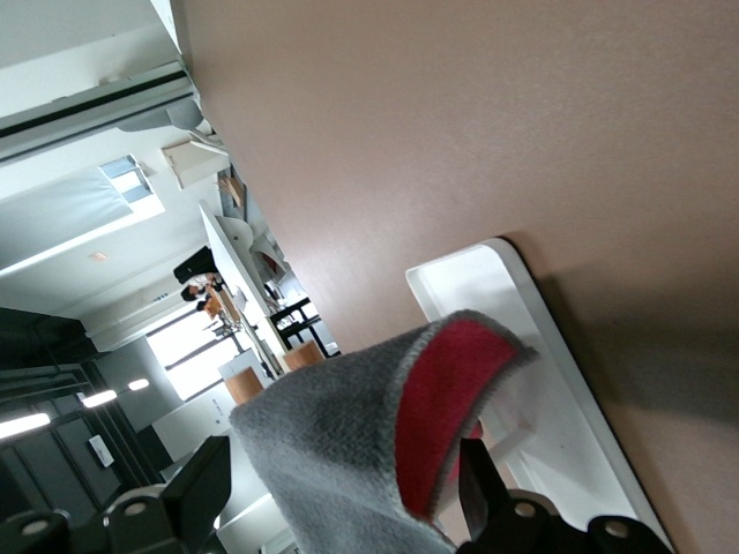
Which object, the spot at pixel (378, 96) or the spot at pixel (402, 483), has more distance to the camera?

The spot at pixel (378, 96)

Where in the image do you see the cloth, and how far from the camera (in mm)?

(335, 439), 142 mm

